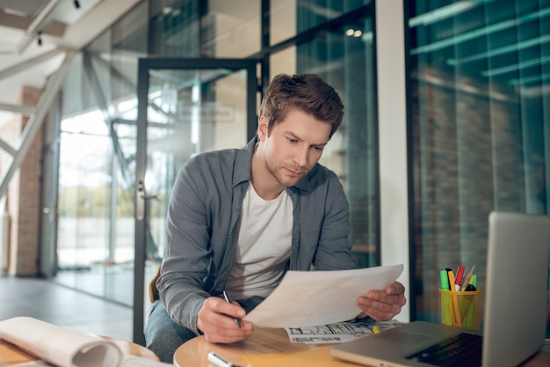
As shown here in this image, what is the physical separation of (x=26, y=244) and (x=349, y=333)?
7700 millimetres

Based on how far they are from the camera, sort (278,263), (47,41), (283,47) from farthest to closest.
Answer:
(47,41)
(283,47)
(278,263)

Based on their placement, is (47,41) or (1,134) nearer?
(47,41)

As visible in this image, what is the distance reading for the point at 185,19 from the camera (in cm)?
428

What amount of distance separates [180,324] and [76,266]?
5768 millimetres

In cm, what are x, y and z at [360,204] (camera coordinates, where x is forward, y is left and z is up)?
(276, -48, -12)

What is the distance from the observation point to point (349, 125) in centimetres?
282

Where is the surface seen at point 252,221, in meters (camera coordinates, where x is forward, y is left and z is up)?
(1.49, 0.07, -0.11)

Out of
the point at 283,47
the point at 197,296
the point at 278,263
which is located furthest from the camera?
the point at 283,47

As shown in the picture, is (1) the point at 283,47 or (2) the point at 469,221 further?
(1) the point at 283,47

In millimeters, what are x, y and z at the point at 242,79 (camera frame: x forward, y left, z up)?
(3564, 240, 754)

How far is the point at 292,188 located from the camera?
1.51 meters

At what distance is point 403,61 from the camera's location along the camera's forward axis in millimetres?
2486

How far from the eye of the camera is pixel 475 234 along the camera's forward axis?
7.19ft

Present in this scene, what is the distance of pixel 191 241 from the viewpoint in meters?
1.28

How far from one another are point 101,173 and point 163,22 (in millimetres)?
2069

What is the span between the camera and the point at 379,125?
102 inches

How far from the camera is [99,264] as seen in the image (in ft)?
18.5

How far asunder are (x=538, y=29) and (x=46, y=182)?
7.32 metres

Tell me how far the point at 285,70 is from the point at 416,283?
66.3 inches

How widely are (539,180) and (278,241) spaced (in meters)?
1.18

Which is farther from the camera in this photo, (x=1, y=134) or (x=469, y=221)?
(x=1, y=134)

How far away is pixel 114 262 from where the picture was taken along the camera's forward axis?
5.23 m
